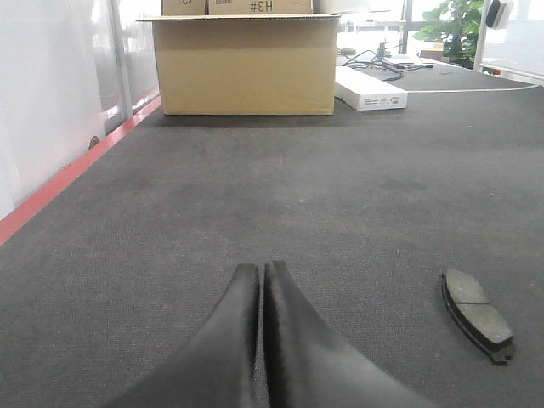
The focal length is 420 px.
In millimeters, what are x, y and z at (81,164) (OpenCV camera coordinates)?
(-334, -39, 779)

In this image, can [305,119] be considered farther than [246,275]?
Yes

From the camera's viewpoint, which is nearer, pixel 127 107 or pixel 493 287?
pixel 493 287

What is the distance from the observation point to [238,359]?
0.07 meters

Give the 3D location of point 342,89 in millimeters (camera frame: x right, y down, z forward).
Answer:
(248, -292, 1275)

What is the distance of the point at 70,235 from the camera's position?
524 mm

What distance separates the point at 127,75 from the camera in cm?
120.0

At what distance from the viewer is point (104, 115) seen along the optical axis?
1.02 meters

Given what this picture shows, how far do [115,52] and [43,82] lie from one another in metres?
0.43

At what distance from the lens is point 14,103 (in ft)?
2.13

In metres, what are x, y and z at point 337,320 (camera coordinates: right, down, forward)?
(0.068, 0.120, 0.372)

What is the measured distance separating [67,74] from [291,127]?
0.49 metres

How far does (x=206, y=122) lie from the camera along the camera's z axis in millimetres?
1063

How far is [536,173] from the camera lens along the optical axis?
0.69 meters

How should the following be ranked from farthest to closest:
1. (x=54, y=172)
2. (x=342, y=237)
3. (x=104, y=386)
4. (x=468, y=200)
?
(x=54, y=172)
(x=468, y=200)
(x=342, y=237)
(x=104, y=386)

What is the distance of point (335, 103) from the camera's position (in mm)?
1252

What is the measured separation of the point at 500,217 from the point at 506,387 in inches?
11.67

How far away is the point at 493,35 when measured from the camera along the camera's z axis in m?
1.86

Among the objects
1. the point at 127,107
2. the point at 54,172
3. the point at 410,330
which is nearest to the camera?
the point at 410,330

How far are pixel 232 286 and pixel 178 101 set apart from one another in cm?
105.6

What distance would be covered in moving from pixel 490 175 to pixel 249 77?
62.0cm

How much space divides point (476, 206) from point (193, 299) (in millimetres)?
411

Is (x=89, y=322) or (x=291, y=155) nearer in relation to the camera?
(x=89, y=322)
